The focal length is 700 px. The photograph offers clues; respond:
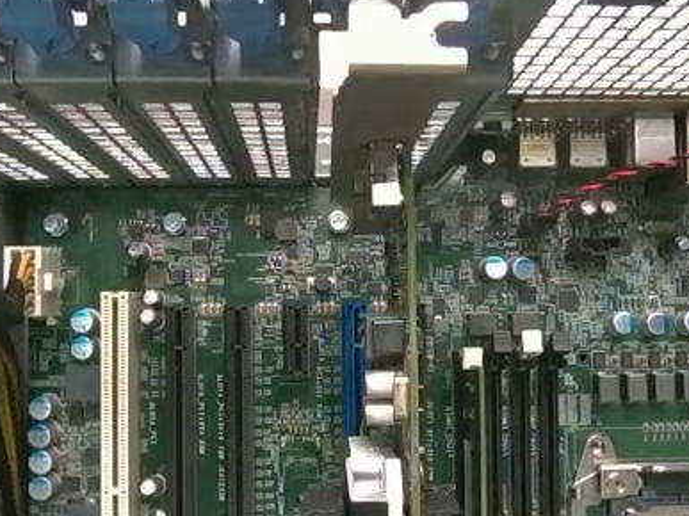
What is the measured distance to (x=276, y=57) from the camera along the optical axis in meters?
0.147

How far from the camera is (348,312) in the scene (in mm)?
246

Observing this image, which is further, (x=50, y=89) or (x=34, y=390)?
(x=34, y=390)

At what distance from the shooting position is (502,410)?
0.816 ft

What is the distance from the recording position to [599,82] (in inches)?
8.42

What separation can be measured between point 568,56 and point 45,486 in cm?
21.4

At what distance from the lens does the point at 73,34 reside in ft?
0.466

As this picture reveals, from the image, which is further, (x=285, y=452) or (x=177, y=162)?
(x=285, y=452)

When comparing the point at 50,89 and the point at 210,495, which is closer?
the point at 50,89

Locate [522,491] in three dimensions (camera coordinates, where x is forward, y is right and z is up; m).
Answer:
(0.246, 0.064, -0.084)

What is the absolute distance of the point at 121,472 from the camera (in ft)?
0.757

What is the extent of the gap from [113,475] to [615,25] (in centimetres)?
20.2

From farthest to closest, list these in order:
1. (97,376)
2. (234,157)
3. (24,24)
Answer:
(97,376) > (234,157) > (24,24)

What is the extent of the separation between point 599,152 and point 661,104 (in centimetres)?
2.5

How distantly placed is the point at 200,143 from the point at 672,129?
0.154 meters

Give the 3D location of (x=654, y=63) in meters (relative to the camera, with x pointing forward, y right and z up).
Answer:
(0.198, 0.086, 0.054)

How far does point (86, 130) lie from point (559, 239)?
16.6cm

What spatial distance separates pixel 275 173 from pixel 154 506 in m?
0.123

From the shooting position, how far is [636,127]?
23.4cm

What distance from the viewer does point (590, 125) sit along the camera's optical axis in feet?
0.806

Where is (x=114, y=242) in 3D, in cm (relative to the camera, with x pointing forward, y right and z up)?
(25.1, -8.2, 0.5)

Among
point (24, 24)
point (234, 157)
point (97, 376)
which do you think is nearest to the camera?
point (24, 24)

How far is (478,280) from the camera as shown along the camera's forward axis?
0.837 ft
